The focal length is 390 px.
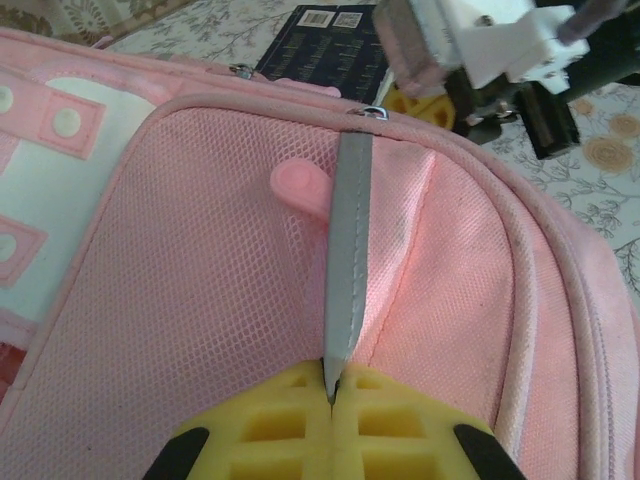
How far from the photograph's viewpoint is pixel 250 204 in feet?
0.41

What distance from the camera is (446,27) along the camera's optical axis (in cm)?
13.5

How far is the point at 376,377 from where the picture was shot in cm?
8.1

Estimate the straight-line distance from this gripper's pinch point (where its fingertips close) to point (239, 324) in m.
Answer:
0.04

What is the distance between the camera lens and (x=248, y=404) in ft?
0.23

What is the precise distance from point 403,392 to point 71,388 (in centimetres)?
10.5

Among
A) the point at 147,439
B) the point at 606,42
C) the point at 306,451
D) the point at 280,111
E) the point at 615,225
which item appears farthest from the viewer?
the point at 615,225

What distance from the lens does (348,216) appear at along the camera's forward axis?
0.11m

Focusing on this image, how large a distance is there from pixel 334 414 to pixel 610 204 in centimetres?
32.9

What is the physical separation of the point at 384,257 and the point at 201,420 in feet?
0.21

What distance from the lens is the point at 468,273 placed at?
119 millimetres

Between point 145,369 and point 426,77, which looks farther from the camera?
point 426,77

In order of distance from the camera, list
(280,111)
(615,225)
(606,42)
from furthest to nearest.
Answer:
(615,225), (606,42), (280,111)

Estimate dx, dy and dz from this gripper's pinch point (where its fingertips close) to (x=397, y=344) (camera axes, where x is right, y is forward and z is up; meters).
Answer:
(0.019, 0.018, 0.004)

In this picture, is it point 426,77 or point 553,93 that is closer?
point 426,77

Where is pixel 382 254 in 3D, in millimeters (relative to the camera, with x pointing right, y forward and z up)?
(17, 109, -4)

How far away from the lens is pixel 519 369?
109mm

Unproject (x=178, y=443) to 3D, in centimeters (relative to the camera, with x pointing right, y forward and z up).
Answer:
(-2.3, 6.0, -3.2)

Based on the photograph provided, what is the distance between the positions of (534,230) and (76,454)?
0.508 feet

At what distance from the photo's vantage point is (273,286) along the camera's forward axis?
118 millimetres

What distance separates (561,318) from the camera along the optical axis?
0.390 feet

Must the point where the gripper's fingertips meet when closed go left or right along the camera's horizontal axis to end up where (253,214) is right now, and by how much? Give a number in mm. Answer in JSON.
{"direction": "left", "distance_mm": 24}

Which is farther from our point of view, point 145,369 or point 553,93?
point 553,93

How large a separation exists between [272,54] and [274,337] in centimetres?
35.1

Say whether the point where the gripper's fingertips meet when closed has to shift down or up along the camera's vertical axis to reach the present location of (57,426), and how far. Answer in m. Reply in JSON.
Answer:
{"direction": "down", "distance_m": 0.022}

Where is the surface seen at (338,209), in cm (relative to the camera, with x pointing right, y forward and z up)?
(0.4, 11.0, 0.9)

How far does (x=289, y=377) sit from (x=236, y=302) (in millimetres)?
42
